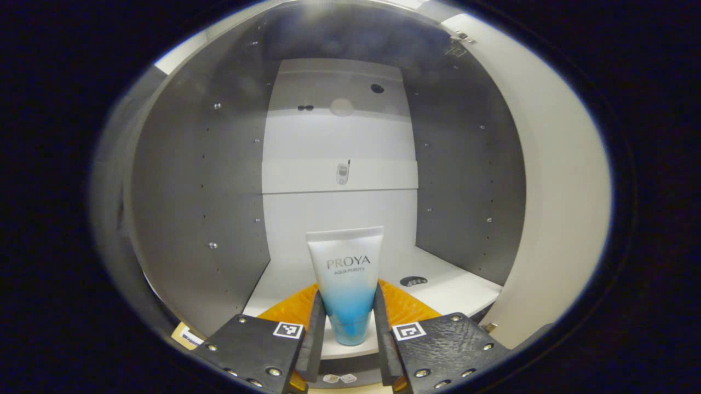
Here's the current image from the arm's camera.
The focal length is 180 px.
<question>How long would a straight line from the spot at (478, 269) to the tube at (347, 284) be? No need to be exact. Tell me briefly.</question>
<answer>It comes to 27 cm.</answer>
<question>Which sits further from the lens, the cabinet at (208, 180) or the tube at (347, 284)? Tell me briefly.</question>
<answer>The farther one is the cabinet.</answer>
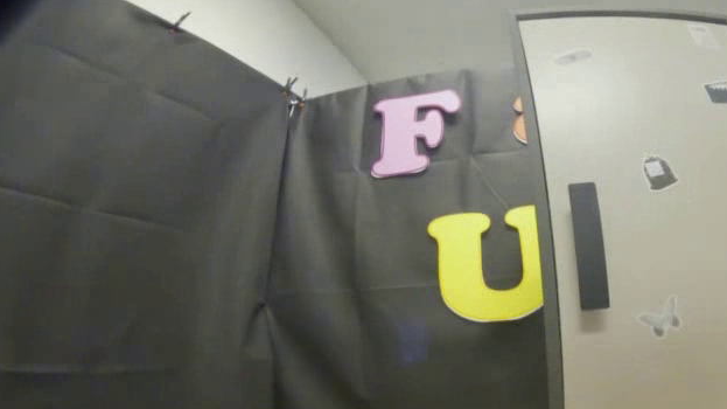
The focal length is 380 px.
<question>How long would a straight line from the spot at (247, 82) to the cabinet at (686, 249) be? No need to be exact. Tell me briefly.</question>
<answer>It comes to 141 cm.</answer>
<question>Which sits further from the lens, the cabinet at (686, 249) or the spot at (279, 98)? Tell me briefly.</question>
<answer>The farther one is the spot at (279, 98).</answer>
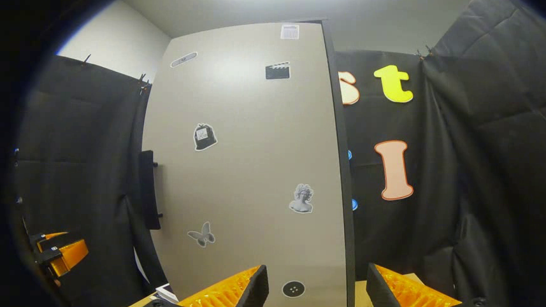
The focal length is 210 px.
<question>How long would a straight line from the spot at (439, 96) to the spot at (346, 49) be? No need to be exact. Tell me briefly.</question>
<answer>It comes to 60 cm.</answer>
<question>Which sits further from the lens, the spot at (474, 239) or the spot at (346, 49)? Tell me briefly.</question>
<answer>The farther one is the spot at (346, 49).</answer>
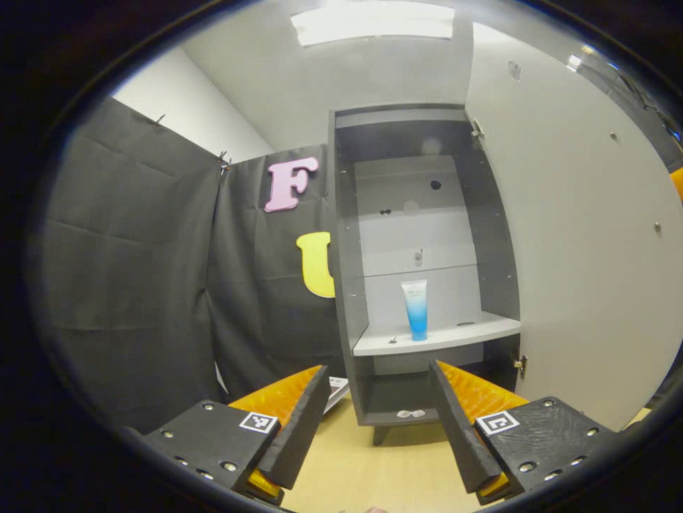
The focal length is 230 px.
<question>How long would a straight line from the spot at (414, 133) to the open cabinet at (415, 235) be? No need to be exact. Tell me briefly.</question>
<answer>It comes to 38 cm.</answer>
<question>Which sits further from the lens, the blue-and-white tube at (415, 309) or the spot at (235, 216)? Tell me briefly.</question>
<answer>The farther one is the spot at (235, 216).</answer>
